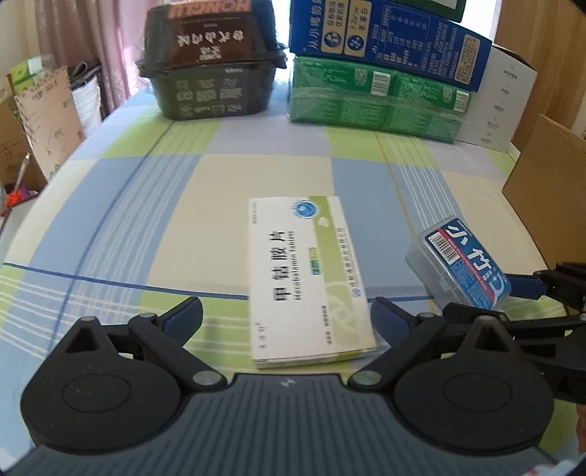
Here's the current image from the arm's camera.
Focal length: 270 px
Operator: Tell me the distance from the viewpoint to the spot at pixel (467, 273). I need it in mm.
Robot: 164 mm
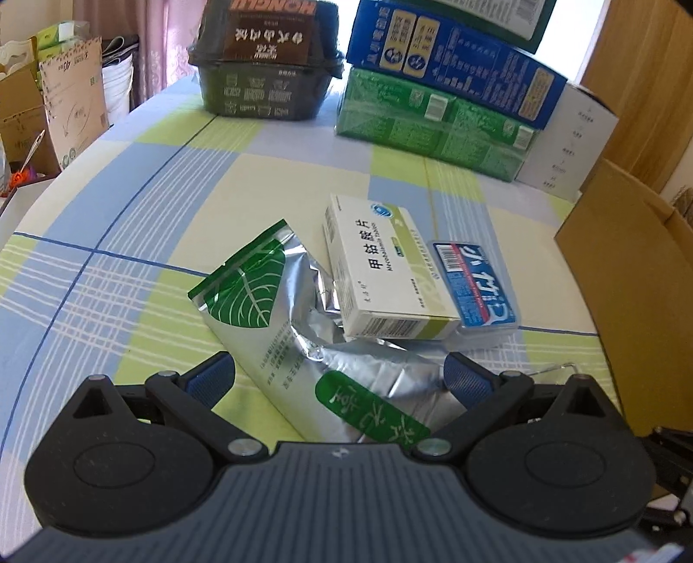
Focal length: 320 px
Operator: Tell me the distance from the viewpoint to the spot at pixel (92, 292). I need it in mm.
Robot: 185 mm
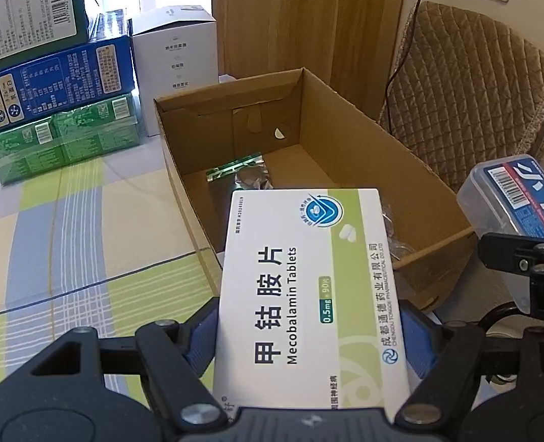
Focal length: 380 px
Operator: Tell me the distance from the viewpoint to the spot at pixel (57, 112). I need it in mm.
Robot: 492 mm
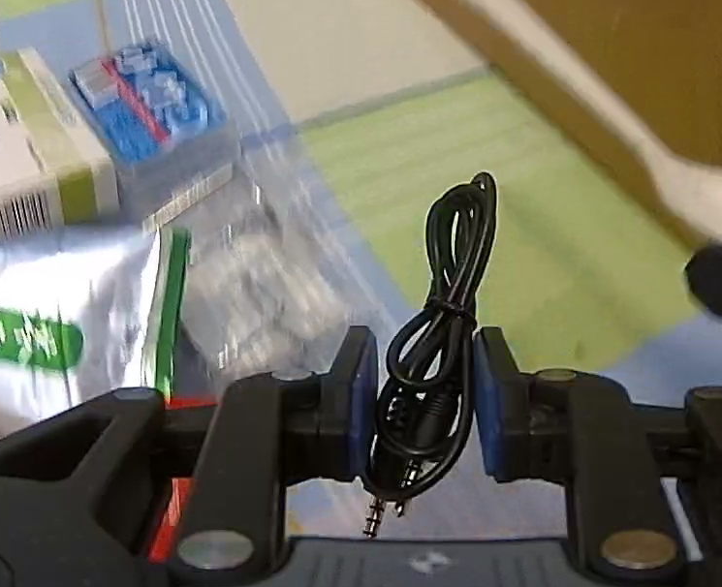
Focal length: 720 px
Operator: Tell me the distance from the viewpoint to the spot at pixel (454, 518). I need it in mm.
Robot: 218 mm
